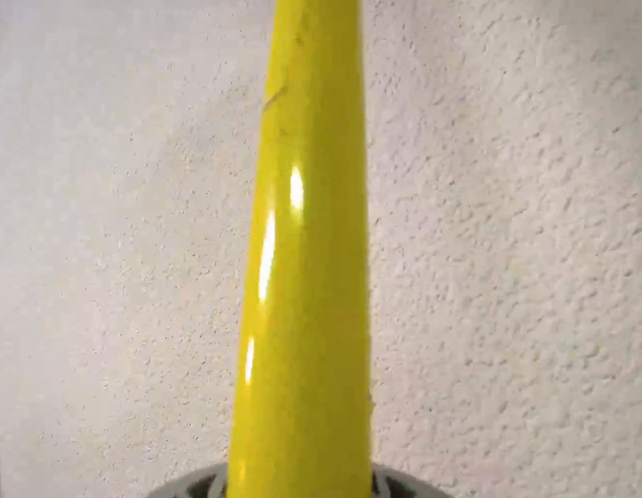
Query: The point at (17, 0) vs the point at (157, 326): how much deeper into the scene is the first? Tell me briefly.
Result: About 554 mm further away.
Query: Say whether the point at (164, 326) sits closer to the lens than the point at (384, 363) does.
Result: No
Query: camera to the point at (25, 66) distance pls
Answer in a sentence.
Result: It's roughly 686 mm from the lens.
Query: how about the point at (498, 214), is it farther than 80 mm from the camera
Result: Yes
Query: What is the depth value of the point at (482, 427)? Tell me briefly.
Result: Approximately 167 mm.
